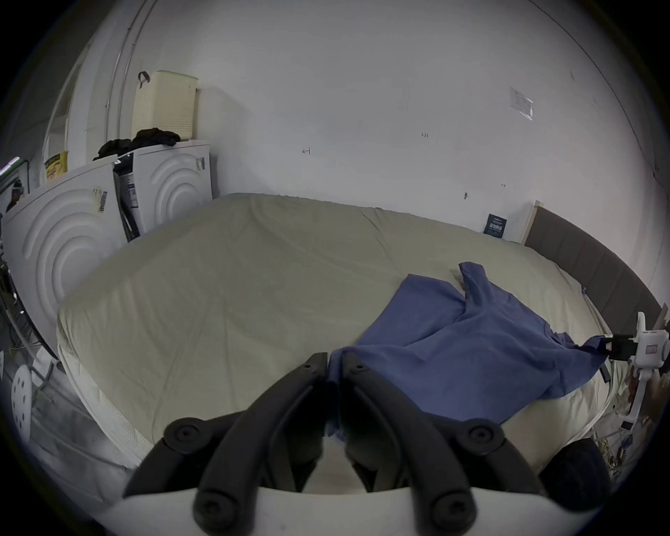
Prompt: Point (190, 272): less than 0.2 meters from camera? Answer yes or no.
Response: No.

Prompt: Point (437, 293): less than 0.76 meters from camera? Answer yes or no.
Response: Yes.

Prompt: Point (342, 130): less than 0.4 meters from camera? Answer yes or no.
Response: No.

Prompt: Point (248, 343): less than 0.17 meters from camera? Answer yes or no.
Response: No.

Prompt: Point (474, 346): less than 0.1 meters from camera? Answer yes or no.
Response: No.

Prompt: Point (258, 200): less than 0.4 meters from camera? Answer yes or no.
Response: No.

